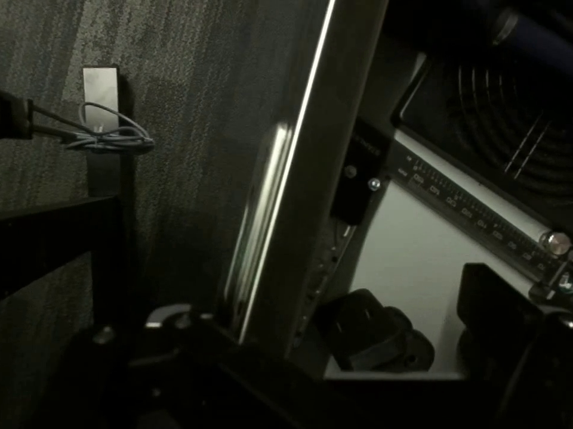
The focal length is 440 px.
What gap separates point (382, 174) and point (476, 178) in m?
0.047

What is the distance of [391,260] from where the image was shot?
220 mm

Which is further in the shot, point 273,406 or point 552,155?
point 552,155

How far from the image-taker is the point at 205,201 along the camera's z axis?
99.7 cm

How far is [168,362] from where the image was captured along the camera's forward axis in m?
0.108

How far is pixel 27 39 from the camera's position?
909 mm

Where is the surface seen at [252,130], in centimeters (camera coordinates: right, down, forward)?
(-7.9, -19.3, 100.1)

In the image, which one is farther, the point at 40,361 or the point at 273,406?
the point at 40,361

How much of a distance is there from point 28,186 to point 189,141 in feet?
1.222

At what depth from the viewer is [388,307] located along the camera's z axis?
0.722 ft

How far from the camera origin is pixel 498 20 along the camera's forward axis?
0.180 meters

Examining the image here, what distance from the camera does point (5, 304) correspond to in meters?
0.960

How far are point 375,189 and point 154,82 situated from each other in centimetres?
86.5

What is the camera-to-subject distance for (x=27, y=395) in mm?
985

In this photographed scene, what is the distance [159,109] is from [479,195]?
2.826ft

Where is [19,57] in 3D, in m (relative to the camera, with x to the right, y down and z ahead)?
(-0.570, -0.337, 0.910)

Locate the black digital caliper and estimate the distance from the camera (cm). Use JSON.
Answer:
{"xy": [465, 213], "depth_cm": 21.9}

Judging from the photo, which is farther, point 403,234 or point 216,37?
point 216,37

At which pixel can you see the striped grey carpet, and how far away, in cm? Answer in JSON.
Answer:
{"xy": [189, 77], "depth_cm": 96.7}
